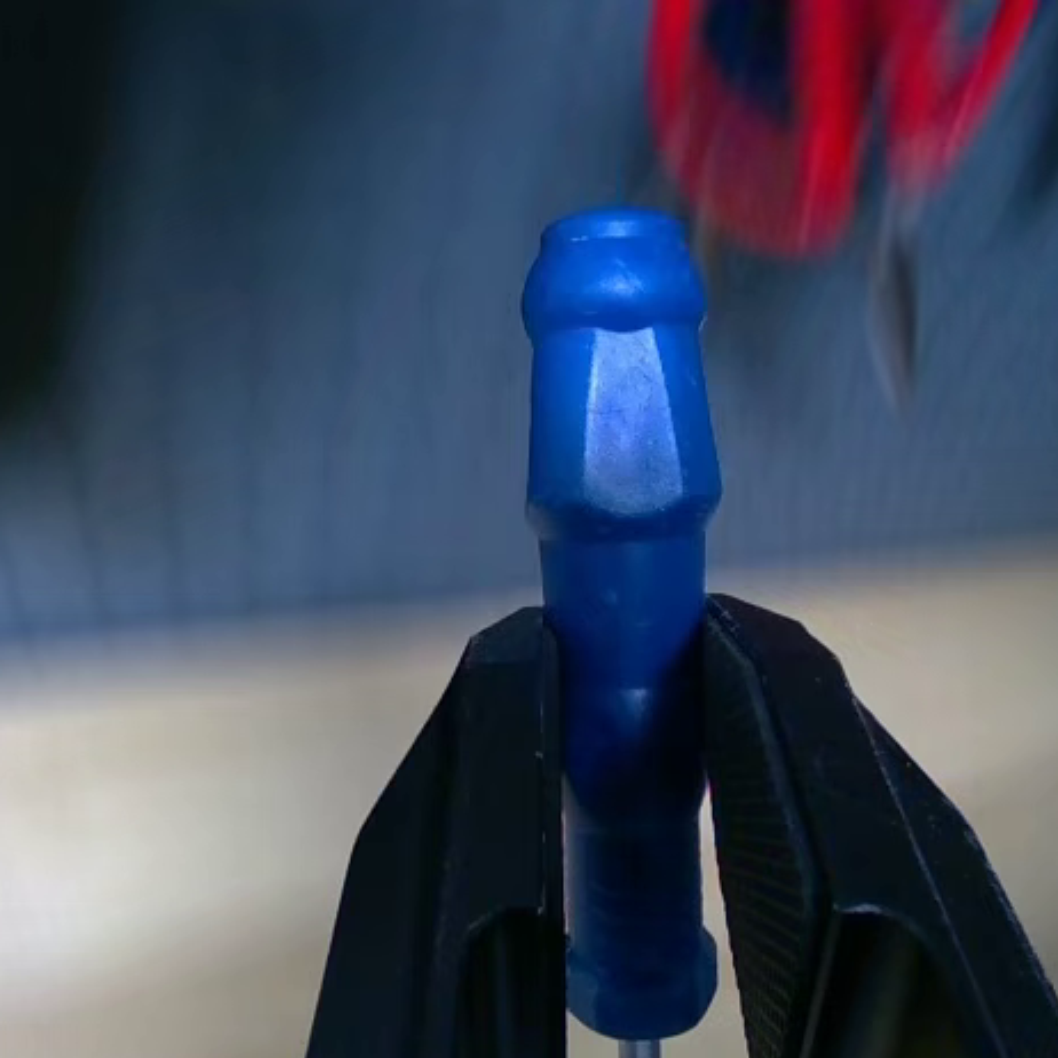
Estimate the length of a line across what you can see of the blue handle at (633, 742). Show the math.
True span: about 9.0 cm
Opposite edges: (615, 211), (643, 1037)
Span in pixels = sqrt((643 - 615)^2 + (1037 - 211)^2) = 826 px
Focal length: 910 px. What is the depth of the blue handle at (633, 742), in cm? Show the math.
Depth = focal length * true span / span in pixels = 910 * 9.0 / 826 = 9.9 cm
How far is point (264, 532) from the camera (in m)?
0.32
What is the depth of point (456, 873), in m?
0.06
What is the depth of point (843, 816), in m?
0.07
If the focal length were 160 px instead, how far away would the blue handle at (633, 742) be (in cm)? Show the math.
Depth = focal length * true span / span in pixels = 160 * 9.0 / 826 = 1.7 cm
